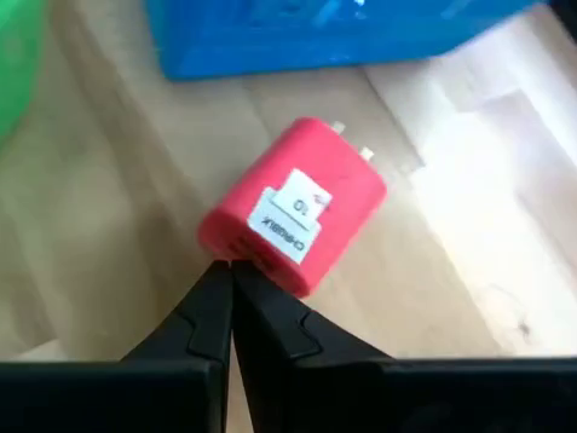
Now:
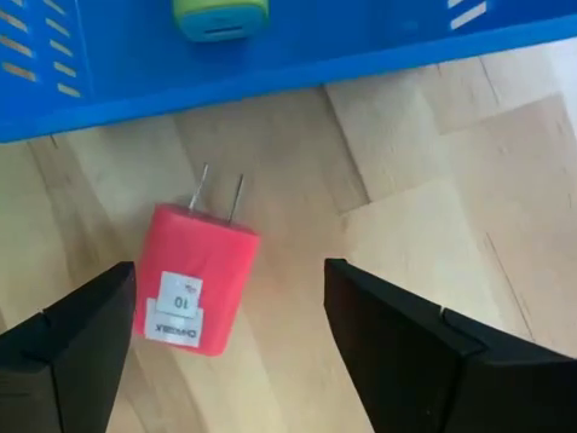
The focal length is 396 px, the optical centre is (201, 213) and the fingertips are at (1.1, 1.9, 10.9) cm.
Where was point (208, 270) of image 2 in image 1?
[340, 190]
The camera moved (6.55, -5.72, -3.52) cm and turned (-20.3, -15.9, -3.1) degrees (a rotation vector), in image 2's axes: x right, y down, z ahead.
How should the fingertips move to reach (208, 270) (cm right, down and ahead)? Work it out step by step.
Match in image 1: (340, 190)
Lens distortion: small
With the camera's turn undone = (340, 190) rotated by (20.3, 15.9, 3.1) degrees = (510, 35)
Disparity in x = 510 - 208 = 302 px
Pixels from centre = 510 - 201 = 309 px
Depth = (focal length * move right - pixels from centre * move ahead) / disparity = (396 * 6.55 - 309 * (-3.52)) / 302 = (2593.8 - (-1087.68)) / 302 = 3681.48 / 302 = 12.2 cm
Right of the camera = (x - centre x) * depth / focal length = (208 - 201) * 12.2 / 396 = 0.2 cm
Down from the camera = (y - centre y) * depth / focal length = (270 - 213) * 12.2 / 396 = 1.8 cm
Offset = (right, down, depth) - fingertips = (0.2, 1.8, 12.2) - (1.1, 1.9, 10.9) = (-0.9, -0.1, 1.3) cm
Would closing now pinch that exact spot? maybe
